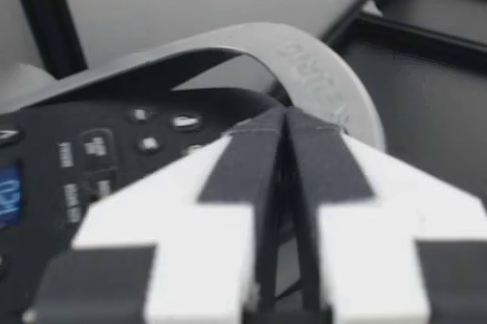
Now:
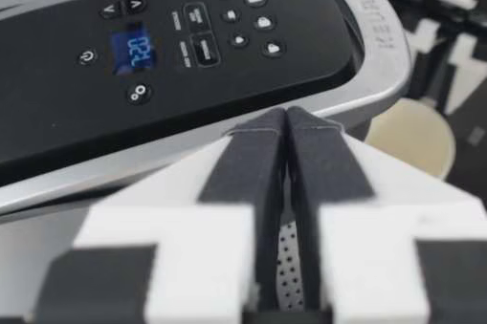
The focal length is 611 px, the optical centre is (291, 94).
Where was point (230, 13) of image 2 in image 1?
[147, 142]
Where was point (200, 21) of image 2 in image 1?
[101, 154]
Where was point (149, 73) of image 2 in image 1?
[10, 233]
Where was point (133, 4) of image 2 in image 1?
[4, 134]
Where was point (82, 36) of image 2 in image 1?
out of view
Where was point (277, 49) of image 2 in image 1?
hidden
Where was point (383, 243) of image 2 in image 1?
on the gripper
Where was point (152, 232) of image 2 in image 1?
on the gripper
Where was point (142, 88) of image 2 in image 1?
out of view
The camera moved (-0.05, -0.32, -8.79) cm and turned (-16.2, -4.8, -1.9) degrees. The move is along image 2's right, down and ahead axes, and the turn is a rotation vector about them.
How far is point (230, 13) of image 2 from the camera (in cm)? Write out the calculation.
In image 1: (147, 142)
Lens distortion: small
Corrected for the turn = (147, 142) rotated by (16.2, 4.8, 1.9) degrees = (200, -36)
Parallax in y = -36 - 13 = -49 px
Pixels from centre = -36 - 94 = -130 px
Depth = (focal length · move down - pixels from centre · move ahead) / parallax = (611 · (-0.32) - (-130) · (-8.79)) / (-49) = (-195.52 - 1142.7) / (-49) = -1338.22 / (-49) = 27.3 cm
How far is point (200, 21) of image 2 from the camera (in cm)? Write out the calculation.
In image 1: (101, 154)
Lens distortion: small
Corrected for the turn = (101, 154) rotated by (16.2, 4.8, 1.9) degrees = (155, -25)
Parallax in y = -25 - 21 = -46 px
Pixels from centre = -25 - 94 = -119 px
Depth = (focal length · move down - pixels from centre · move ahead) / parallax = (611 · (-0.32) - (-119) · (-8.79)) / (-46) = (-195.52 - 1046.01) / (-46) = -1241.53 / (-46) = 27.0 cm
